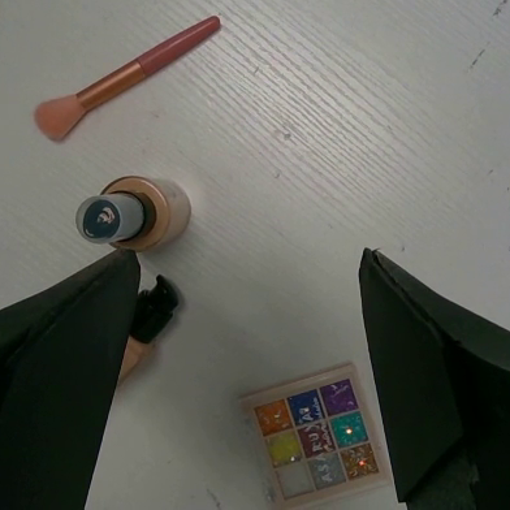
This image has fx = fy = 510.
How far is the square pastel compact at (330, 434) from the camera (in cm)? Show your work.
Actual size ~ 6.2 cm
Endpoints: (265, 456), (369, 422)
Size in pixels = sqrt((369 - 265)**2 + (456 - 422)**2) = 109 px
Distance = focal length * actual size / size in pixels = 510 * 6.2 / 109 = 29.0 cm
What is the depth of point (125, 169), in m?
0.292
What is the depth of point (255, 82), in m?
0.288
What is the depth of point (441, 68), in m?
0.286
